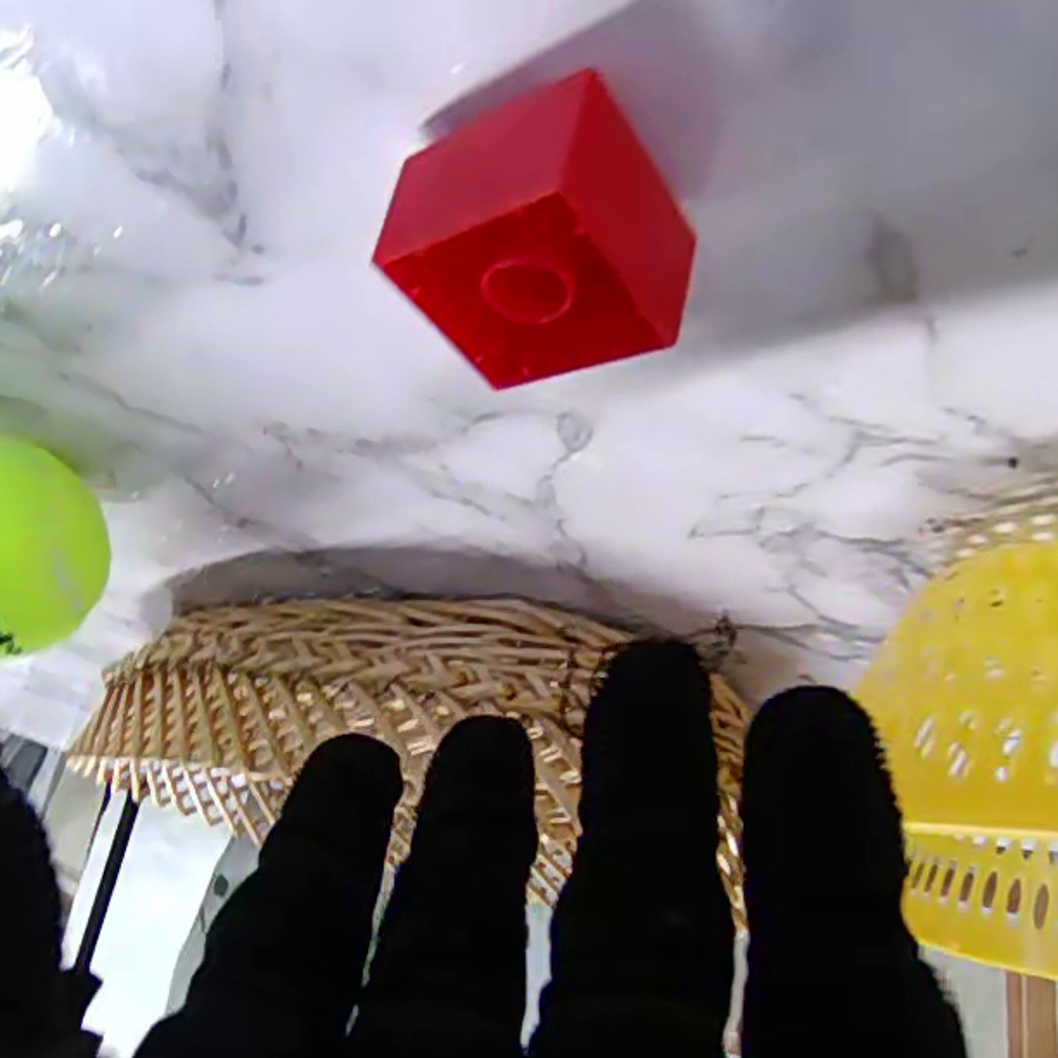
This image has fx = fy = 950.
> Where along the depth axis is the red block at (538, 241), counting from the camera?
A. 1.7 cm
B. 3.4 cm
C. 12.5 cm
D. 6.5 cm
C
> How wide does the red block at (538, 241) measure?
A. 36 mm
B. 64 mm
A
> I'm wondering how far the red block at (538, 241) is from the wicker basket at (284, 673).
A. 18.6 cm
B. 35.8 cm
A
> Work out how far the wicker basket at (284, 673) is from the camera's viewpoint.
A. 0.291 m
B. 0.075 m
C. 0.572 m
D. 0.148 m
A
